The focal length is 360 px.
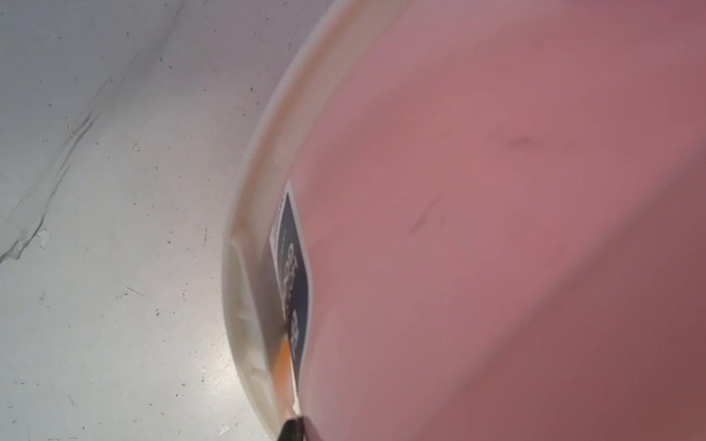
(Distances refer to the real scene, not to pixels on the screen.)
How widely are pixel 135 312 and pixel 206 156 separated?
0.110m

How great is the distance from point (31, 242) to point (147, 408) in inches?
5.05

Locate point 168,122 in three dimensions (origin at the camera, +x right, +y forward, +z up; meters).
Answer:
(-0.118, 0.229, 0.058)

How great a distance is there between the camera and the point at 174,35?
0.737 ft

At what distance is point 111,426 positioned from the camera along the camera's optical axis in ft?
0.787

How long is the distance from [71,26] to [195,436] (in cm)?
26.5

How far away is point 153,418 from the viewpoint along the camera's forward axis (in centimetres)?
24.7

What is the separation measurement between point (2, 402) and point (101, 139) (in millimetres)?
173

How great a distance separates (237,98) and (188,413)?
0.213 meters

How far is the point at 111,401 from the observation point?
0.238 metres

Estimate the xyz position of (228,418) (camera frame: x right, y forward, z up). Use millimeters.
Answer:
(-94, 263, -139)

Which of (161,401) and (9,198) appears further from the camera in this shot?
(161,401)

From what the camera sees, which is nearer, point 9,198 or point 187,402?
point 9,198

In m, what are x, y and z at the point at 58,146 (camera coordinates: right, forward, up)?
(-0.179, 0.212, 0.042)

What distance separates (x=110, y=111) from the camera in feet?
0.717

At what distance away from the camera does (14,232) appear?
21.0cm

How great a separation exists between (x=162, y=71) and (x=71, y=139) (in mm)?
67

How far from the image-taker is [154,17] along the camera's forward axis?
0.220 m

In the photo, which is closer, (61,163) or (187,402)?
(61,163)

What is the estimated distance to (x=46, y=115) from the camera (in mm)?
209

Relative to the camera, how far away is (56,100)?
0.688ft
